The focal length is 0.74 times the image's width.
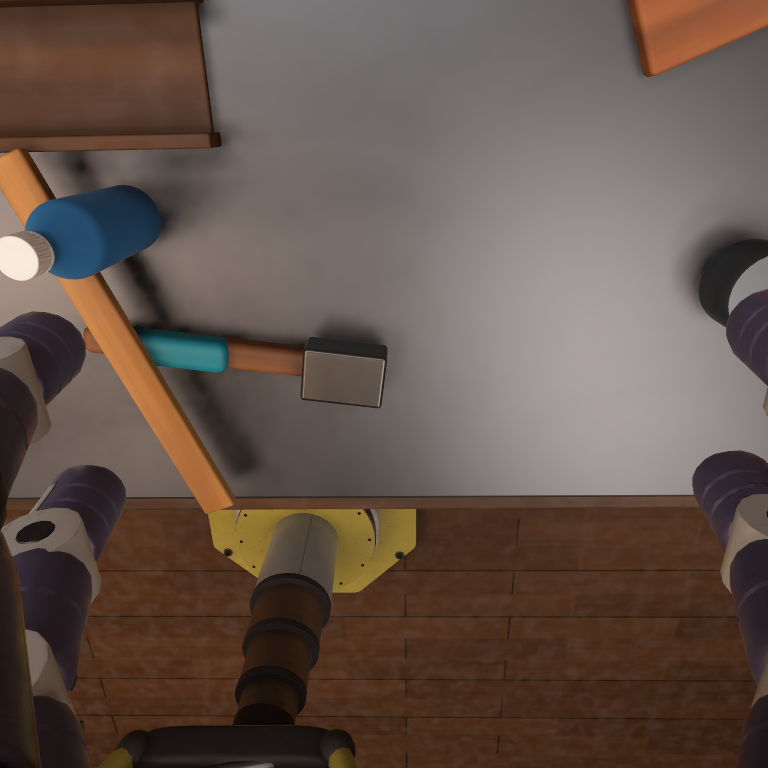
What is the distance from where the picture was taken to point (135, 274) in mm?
566

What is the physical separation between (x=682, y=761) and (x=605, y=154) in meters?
2.28

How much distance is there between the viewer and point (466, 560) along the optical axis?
1.66 m

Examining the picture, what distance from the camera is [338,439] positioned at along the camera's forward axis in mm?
637

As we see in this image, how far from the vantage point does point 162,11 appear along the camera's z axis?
46.8cm

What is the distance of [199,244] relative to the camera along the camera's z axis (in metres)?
0.55

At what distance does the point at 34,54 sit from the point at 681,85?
543 mm

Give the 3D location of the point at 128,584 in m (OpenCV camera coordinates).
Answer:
(-0.762, 0.598, 1.729)

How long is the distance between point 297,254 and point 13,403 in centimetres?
43.5

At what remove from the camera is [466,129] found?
50.7 cm

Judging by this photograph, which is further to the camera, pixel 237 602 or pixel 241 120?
pixel 237 602

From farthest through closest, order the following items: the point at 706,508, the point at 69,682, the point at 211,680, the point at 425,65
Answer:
1. the point at 211,680
2. the point at 425,65
3. the point at 706,508
4. the point at 69,682

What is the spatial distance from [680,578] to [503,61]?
5.371 feet

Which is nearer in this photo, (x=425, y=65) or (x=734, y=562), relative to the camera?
(x=734, y=562)

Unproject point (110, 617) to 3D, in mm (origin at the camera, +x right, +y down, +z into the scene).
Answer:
(-842, 719, 1785)

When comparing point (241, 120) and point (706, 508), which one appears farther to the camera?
point (241, 120)

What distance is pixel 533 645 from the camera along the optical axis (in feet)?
5.89

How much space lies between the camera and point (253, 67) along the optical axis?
49.1cm

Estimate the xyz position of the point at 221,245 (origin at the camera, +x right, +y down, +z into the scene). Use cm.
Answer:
(-15.5, -13.2, 55.3)

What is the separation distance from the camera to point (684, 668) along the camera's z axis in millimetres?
1822

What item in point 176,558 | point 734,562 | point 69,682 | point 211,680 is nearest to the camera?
point 69,682

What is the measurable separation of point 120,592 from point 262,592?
773 millimetres

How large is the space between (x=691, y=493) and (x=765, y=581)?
1.861 feet
